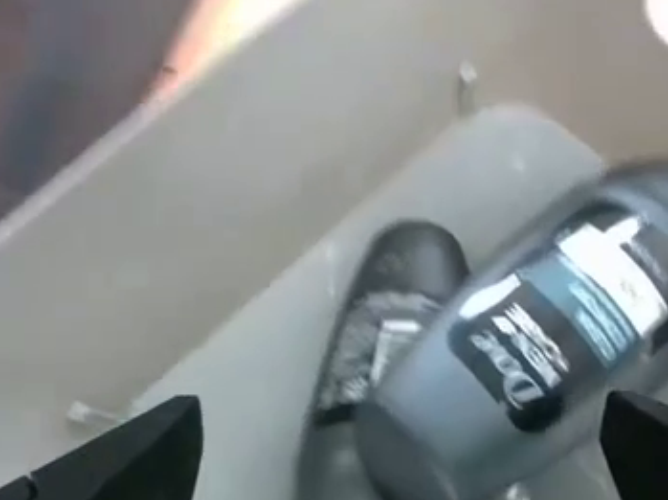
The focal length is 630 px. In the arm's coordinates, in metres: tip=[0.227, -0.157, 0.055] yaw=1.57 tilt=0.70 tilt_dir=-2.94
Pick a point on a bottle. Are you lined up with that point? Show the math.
Bottle: pixel (601, 299)
Going straight down, the gripper lands at: (422, 436)
Gap right in the image ≈ 0.037 m
Gap up in the image ≈ 0.028 m
Image right, in the arm's axes = (cos(yaw), sin(yaw)) = (cos(1.57), sin(1.57)) = (0.001, 1.000)
Image up, in the arm's axes = (-sin(yaw), cos(yaw)) = (-1.000, 0.001)
Move = gap right · image right + gap up · image up = 0.037 · (0.001, 1.000) + 0.028 · (-1.000, 0.001) = (-0.028, 0.037) m
Target = tip + move = (0.227, -0.157) + (-0.028, 0.037) = (0.199, -0.120) m
Length of the move = √((-0.028)² + 0.037²) = 0.046 m
Lined up (within 0.02 m)? 0.046 ≥ 0.02, so no
